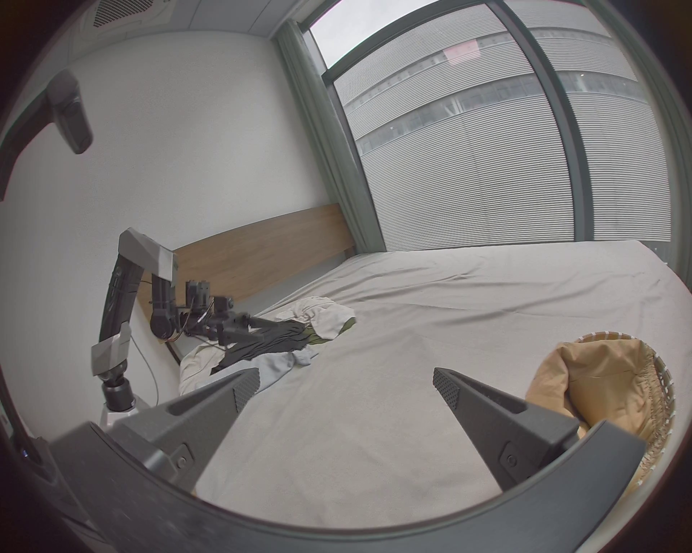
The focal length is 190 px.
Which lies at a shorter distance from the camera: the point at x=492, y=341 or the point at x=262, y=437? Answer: The point at x=262, y=437 is nearer.
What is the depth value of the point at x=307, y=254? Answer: It's about 127.8 centimetres away.
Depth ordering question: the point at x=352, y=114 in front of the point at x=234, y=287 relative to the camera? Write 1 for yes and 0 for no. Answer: 0
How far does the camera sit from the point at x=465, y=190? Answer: I'd say 97.1 centimetres.
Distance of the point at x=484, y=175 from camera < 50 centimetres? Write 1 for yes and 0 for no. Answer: 0
